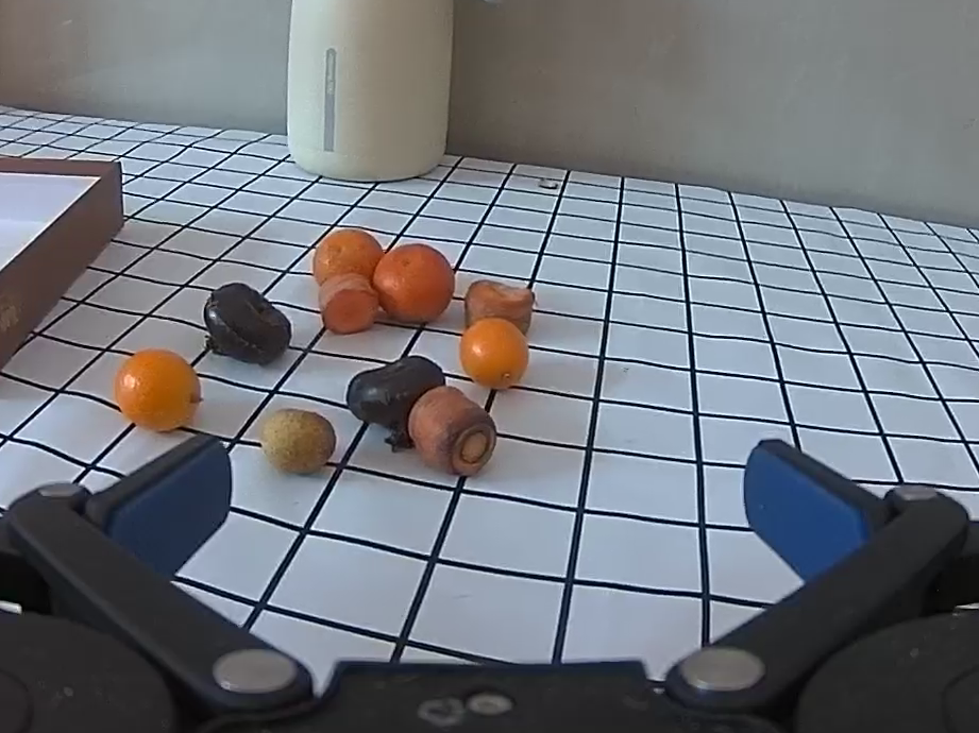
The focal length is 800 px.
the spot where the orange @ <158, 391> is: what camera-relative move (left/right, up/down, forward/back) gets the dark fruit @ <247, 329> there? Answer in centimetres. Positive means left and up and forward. +2, -2, -6
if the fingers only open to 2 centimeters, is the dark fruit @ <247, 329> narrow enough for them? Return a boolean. false
